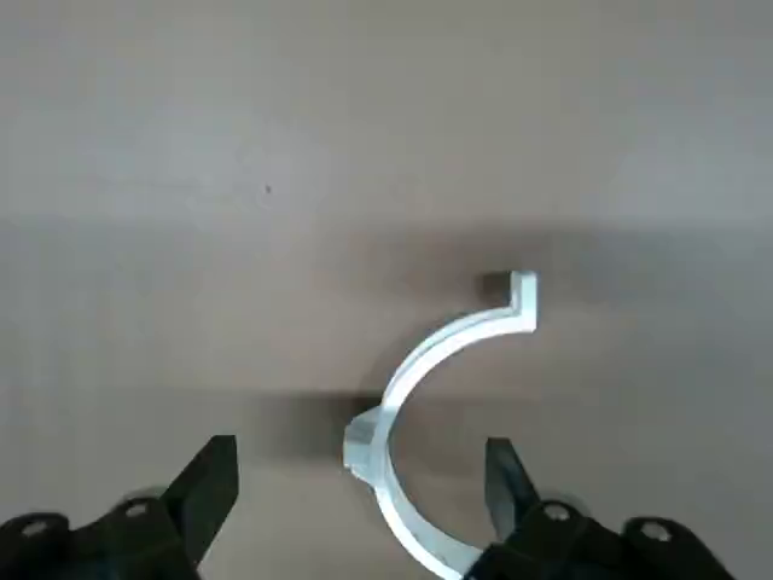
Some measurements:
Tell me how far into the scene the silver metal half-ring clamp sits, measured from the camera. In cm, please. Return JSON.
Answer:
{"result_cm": 19.1}
